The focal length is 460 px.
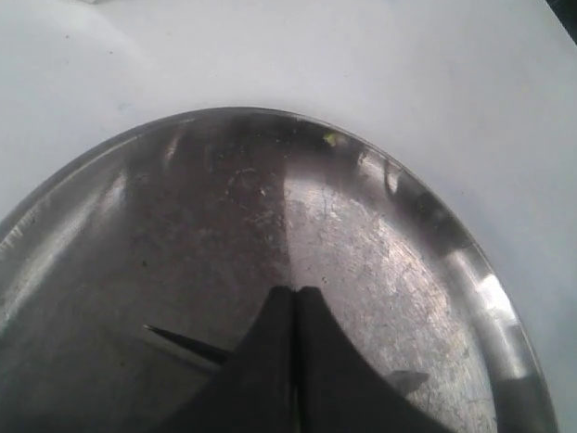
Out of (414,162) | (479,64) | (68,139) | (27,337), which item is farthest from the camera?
(479,64)

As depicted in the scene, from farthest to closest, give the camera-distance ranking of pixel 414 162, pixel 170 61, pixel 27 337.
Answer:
pixel 414 162 > pixel 170 61 > pixel 27 337

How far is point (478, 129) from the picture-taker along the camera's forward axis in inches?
13.54

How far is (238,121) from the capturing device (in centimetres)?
20.2

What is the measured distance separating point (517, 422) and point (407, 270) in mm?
90

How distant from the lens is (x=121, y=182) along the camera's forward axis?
0.163 metres

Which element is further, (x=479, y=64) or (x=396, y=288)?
(x=479, y=64)

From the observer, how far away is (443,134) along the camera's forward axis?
315 mm

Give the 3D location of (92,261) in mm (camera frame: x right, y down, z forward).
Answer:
(-65, 15, 153)

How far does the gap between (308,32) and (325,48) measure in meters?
0.014

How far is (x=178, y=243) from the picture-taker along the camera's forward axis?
175 millimetres

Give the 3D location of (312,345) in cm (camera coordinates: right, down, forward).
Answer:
(0.4, 2.4, 8.7)

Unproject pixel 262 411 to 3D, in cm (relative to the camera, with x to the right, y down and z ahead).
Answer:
(-0.4, 2.8, 6.7)

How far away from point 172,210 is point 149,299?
0.035 metres

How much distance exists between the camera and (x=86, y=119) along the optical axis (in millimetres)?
176

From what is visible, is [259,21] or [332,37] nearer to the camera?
[259,21]

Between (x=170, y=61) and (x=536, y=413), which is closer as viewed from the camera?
(x=170, y=61)

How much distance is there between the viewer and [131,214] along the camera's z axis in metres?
0.166

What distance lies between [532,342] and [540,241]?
85mm

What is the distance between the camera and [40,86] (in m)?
0.171

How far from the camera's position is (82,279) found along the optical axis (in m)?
0.150

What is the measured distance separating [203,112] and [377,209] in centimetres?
10.3

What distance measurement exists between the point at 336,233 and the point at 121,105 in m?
0.111
